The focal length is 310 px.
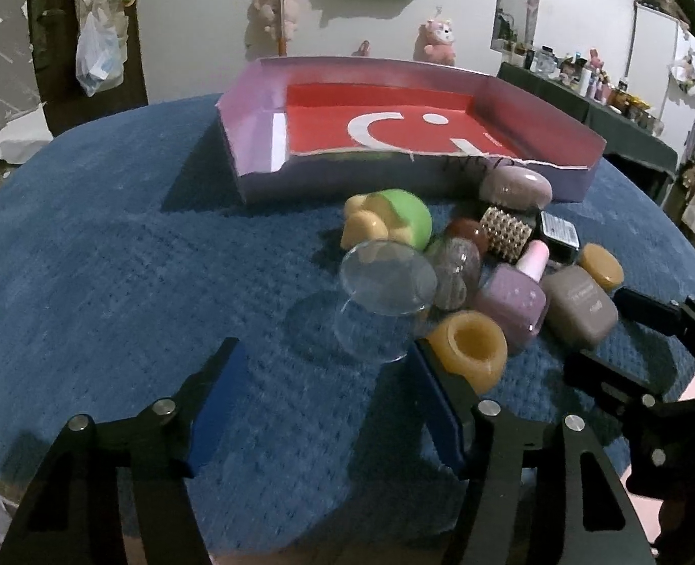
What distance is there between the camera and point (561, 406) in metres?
0.111

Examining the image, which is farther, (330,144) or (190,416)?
(330,144)

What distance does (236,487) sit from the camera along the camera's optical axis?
0.281ft

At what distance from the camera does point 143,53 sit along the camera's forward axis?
36.71 inches

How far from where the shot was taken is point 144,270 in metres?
0.147

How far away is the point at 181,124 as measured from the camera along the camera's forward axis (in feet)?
0.994

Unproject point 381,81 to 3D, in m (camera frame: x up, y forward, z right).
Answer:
(0.245, 0.328, 0.046)

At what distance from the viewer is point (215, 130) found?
28.3 cm

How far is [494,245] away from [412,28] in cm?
151.6

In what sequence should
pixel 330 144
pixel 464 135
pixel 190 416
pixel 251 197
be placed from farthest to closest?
pixel 464 135 → pixel 330 144 → pixel 251 197 → pixel 190 416

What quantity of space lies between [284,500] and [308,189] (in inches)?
6.42

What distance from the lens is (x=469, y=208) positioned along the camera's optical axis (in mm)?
207

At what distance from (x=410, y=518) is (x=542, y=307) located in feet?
0.350

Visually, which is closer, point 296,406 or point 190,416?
point 190,416

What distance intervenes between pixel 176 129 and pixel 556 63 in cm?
179.9

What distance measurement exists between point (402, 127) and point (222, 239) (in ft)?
0.789

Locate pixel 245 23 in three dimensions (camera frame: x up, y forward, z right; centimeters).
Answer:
(113.7, 97.8, -42.6)

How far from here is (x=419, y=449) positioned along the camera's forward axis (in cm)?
10.1

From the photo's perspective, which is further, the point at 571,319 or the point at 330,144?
the point at 330,144

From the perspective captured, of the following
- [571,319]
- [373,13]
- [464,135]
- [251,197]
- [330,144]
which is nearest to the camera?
[571,319]

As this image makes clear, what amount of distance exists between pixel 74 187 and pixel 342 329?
0.944 feet

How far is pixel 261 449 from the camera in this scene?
97mm

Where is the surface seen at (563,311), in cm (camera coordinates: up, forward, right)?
(-1.6, 12.9, 10.7)
